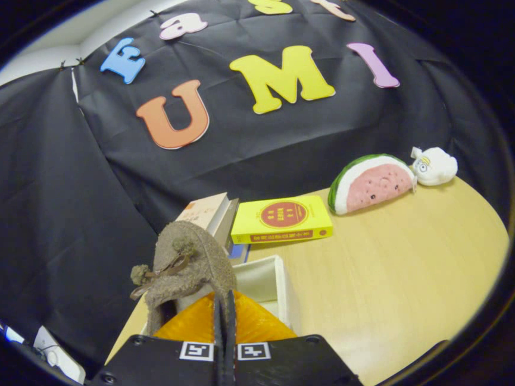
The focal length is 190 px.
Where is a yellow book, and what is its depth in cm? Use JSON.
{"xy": [283, 219], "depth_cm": 52.2}
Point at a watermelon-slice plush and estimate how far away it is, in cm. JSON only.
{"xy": [376, 178], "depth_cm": 43.1}
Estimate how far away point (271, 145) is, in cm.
74.5
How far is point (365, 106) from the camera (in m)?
0.553
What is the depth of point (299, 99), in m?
0.618
